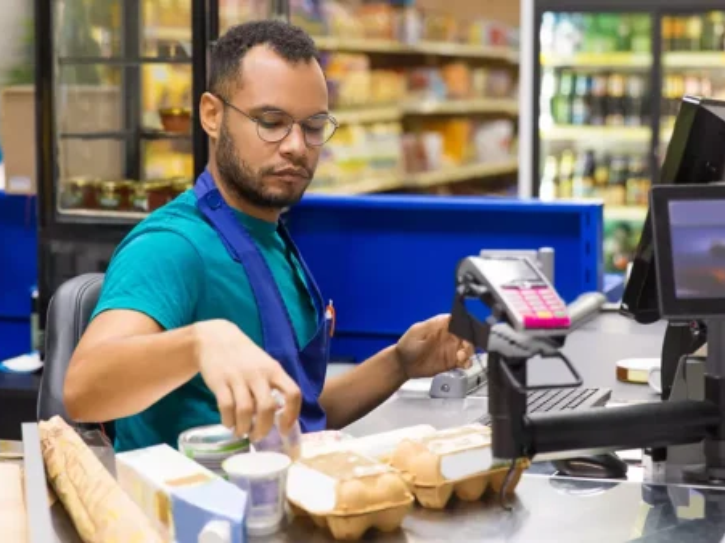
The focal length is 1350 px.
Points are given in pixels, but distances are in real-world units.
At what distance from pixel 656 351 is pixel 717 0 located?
427 cm

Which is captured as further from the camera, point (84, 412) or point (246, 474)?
point (84, 412)

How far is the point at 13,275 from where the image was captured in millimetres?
5445

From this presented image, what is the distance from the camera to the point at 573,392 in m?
2.61

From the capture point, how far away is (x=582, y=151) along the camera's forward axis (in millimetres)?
7996

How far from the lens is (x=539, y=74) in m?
7.22

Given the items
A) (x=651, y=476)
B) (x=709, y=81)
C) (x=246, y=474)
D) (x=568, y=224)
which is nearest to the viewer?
(x=246, y=474)

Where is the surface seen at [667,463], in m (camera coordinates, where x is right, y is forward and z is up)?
(0.45, 2.00, -0.29)

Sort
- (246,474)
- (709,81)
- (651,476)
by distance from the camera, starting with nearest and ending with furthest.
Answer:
(246,474) → (651,476) → (709,81)

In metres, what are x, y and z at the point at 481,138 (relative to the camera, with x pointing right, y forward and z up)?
(0.95, 10.82, 1.06)

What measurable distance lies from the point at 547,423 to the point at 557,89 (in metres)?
6.23

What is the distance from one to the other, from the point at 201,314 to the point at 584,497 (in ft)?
2.40

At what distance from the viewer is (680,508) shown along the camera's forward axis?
1857 mm

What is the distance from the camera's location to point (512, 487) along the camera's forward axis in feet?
6.14

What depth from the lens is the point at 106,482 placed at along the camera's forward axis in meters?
1.67

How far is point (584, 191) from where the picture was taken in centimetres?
791

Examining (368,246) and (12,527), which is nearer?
(12,527)

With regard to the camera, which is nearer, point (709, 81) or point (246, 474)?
point (246, 474)

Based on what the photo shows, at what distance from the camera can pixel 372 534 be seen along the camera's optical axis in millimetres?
1696

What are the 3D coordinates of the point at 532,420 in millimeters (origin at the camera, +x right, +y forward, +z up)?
(223, 1760, -194)

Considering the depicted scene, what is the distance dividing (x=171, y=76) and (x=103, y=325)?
363cm

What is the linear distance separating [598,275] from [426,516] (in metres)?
2.91

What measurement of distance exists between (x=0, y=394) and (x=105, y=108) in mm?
1611
